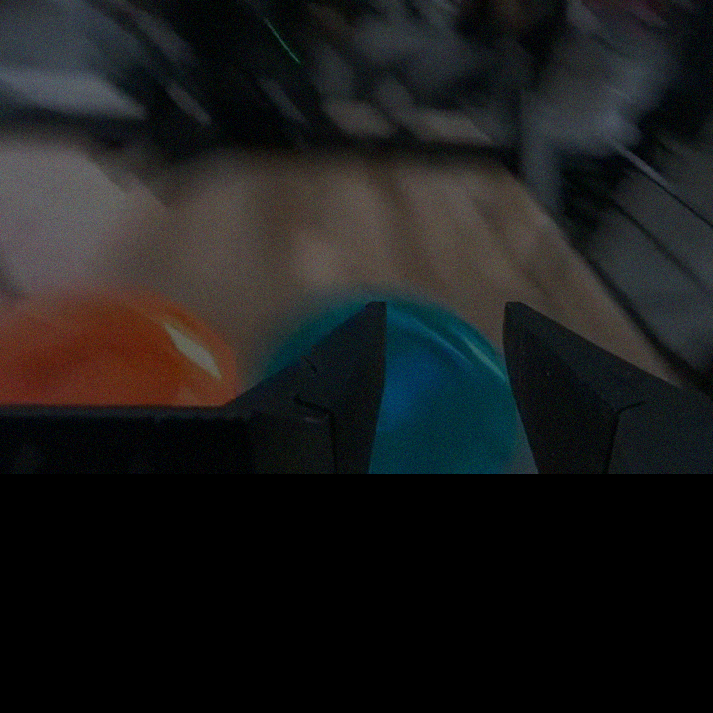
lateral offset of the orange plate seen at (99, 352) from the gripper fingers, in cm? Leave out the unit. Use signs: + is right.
-20
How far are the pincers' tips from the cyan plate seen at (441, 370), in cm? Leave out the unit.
19
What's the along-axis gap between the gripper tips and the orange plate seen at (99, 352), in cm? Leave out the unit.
13
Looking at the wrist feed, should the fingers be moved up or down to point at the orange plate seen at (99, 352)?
down
